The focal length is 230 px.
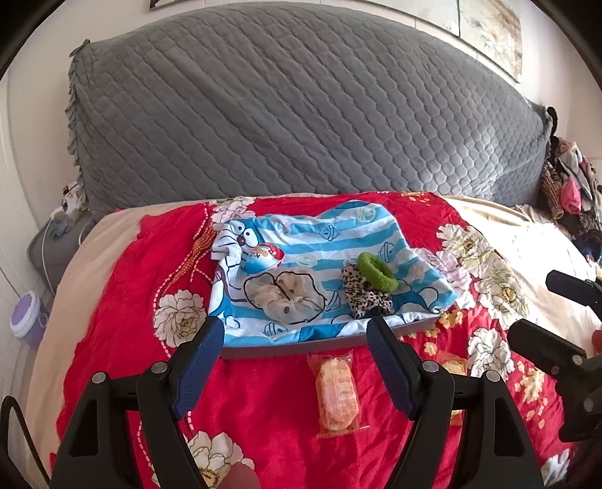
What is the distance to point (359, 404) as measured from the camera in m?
0.223

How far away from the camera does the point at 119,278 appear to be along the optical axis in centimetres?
32.6

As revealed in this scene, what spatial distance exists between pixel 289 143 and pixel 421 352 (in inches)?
21.23

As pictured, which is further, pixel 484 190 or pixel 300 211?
pixel 484 190

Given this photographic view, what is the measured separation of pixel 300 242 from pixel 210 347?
0.339 metres

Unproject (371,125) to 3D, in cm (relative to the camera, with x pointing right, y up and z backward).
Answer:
(20.1, 36.5, -54.1)

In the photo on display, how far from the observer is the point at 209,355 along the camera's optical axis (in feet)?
0.303

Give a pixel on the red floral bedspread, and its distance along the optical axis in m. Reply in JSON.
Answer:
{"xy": [124, 301], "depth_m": 0.290}

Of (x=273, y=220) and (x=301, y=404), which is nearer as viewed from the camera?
(x=301, y=404)

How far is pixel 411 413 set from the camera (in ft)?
0.192

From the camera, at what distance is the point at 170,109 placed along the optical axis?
1.424 ft

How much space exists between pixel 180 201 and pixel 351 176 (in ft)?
1.583

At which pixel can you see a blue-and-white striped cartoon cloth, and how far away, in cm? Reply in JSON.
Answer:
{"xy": [324, 241], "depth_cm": 42.0}

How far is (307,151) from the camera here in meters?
0.563

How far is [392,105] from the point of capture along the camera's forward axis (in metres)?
0.510

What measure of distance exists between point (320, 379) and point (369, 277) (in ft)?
0.502

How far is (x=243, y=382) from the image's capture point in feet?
0.819

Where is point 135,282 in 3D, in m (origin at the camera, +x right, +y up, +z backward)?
(-0.275, -0.041, -0.323)

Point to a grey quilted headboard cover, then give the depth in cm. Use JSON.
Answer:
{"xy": [301, 113], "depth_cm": 50.6}

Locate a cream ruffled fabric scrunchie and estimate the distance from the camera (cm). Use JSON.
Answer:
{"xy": [286, 297], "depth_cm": 30.6}

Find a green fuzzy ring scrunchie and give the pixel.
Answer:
(376,271)

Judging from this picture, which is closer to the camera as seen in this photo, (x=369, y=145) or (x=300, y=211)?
(x=300, y=211)

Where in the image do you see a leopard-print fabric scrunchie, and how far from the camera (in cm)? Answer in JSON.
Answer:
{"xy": [367, 297], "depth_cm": 29.3}
